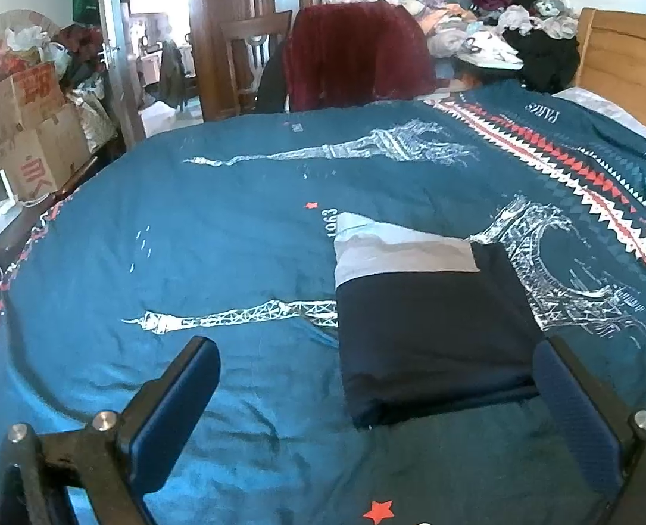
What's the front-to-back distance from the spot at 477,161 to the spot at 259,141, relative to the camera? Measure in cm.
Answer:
The gap is 24.1 centimetres.
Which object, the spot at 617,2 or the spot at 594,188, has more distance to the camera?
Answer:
That's the spot at 617,2.
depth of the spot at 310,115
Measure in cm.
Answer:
The spot at 310,115 sits about 126.3 centimetres away.
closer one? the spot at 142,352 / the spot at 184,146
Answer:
The spot at 142,352 is closest.
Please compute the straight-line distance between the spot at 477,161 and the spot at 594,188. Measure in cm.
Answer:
Just about 30.2 centimetres.
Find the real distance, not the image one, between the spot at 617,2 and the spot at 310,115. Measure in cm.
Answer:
About 141.5 centimetres, straight-line.
